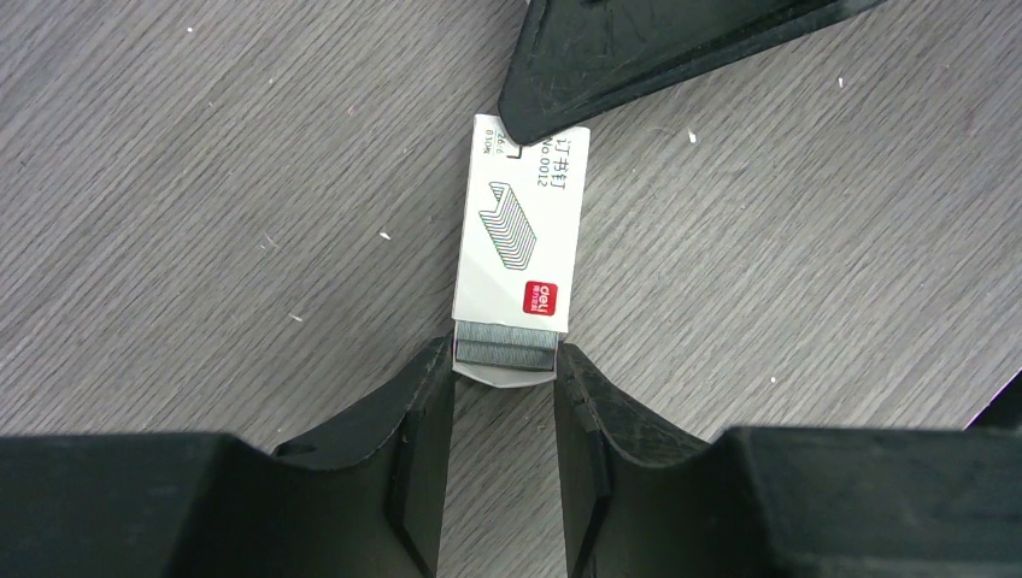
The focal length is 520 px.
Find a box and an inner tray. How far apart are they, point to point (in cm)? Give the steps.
Box: pixel (518, 240), depth ~ 13.6 cm
Inner tray: pixel (506, 377), depth ~ 13.8 cm
Difference across the image ~ 3.6 cm
Depth difference = 13.8 - 13.6 = 0.2 cm
Distance = sqrt(difference across the image**2 + depth difference**2) = sqrt(3.6**2 + 0.2**2) = 3.6 cm
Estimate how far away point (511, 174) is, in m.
0.136
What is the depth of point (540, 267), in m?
0.136
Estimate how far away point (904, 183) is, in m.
0.161
